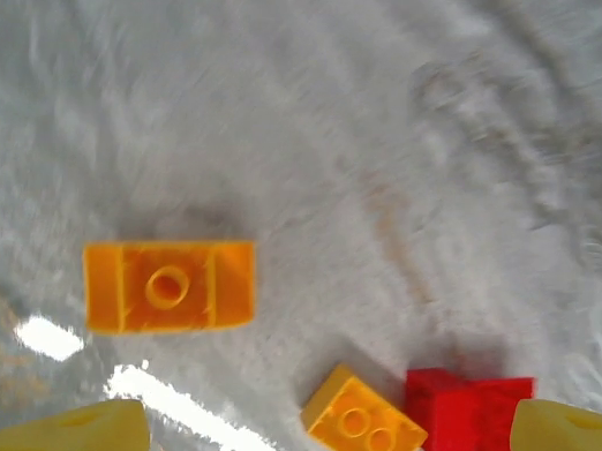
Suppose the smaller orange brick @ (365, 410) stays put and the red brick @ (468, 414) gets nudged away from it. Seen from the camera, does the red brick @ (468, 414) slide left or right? Right.
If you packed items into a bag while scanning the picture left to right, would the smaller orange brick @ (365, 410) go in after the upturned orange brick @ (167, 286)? Yes.
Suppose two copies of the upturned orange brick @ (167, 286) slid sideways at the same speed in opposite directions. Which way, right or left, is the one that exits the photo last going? Right.
